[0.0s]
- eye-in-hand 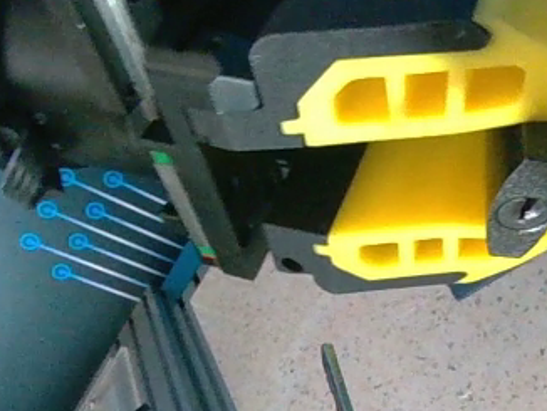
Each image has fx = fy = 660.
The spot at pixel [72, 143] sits 15.8 centimeters from the camera.
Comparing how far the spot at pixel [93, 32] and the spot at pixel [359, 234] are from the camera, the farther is the spot at pixel [359, 234].
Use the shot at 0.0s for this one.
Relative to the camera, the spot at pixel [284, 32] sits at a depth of 11.0 centimeters.
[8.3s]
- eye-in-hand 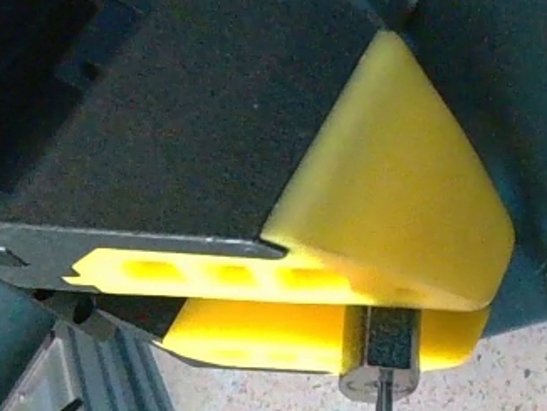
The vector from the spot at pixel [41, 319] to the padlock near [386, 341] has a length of 68.5 centimeters.
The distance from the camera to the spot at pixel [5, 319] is 71.3 centimeters.
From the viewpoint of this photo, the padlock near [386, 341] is 10.1 centimeters away.
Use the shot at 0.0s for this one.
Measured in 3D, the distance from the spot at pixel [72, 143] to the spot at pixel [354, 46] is 7.7 centimeters.
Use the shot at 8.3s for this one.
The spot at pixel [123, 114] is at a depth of 9.1 centimeters.
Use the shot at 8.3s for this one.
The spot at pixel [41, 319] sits 72.6 centimeters from the camera.
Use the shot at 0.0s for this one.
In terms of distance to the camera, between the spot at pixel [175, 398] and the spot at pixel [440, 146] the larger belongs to the spot at pixel [175, 398].
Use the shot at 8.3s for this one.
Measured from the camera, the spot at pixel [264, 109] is 8.9 centimeters away.
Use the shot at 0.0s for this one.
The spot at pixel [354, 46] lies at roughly 10.9 centimeters from the camera.
